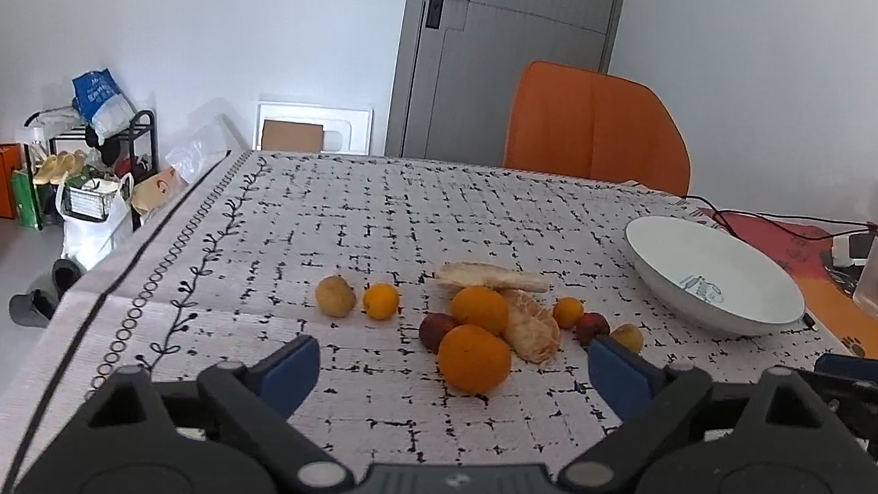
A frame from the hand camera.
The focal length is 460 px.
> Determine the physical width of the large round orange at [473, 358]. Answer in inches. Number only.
1.7
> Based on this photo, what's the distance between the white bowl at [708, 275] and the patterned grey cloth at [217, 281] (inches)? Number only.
18.3
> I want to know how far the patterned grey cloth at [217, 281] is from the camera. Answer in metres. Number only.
0.297
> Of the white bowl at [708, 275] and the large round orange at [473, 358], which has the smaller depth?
large round orange
